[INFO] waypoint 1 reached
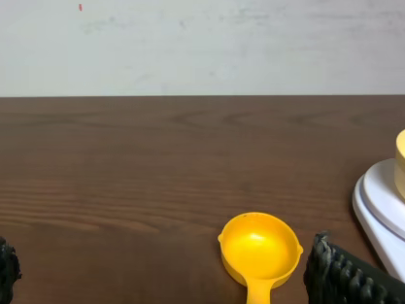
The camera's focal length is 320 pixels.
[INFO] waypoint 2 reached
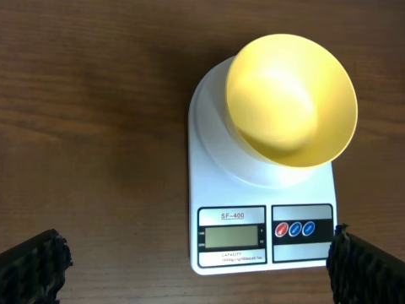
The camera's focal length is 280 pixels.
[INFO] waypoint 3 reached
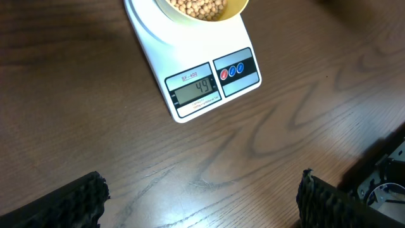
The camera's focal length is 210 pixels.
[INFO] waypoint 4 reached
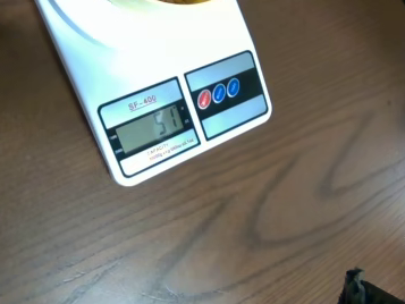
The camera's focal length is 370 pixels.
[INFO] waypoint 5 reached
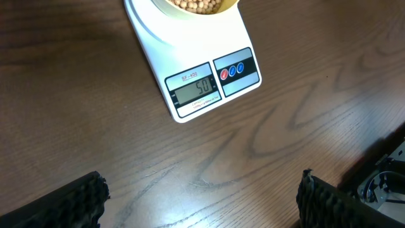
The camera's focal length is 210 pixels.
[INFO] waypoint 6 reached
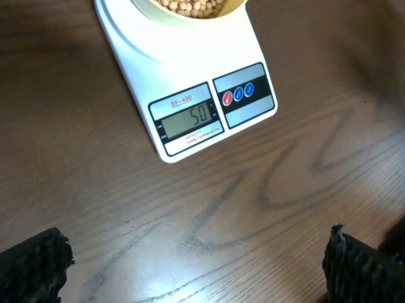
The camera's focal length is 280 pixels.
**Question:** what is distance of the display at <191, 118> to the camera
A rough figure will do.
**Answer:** about 273 mm

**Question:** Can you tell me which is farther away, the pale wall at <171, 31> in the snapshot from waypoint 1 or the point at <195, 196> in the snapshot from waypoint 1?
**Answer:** the pale wall at <171, 31> in the snapshot from waypoint 1

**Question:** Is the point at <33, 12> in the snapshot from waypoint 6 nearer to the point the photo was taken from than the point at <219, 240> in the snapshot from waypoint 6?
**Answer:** yes

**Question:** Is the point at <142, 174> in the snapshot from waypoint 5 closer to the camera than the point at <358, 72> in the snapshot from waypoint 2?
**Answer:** yes

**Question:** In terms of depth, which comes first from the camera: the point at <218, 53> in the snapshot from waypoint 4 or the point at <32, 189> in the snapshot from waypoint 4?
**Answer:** the point at <32, 189> in the snapshot from waypoint 4

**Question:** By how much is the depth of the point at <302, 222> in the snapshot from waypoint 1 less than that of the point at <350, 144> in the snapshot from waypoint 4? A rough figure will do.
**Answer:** 52 mm

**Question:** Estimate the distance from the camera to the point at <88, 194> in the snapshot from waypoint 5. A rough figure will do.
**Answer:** about 85 mm

